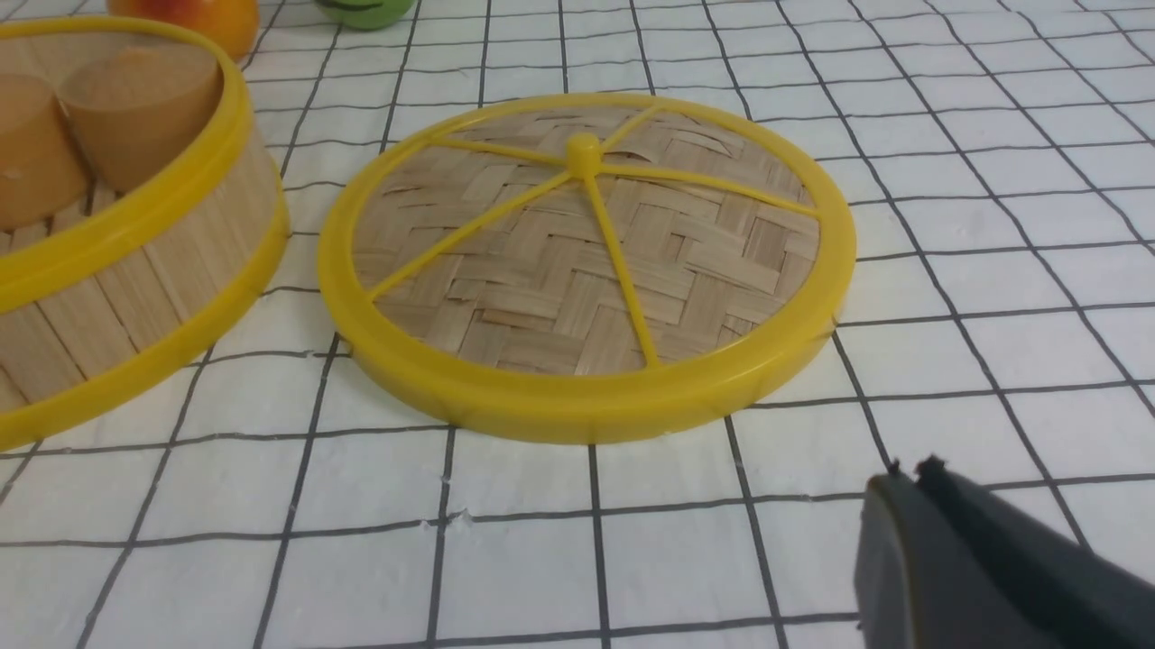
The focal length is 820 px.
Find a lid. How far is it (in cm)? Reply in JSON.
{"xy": [587, 233], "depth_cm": 31.1}
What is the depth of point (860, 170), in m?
0.398
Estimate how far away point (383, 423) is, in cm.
29.1
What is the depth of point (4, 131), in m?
0.319
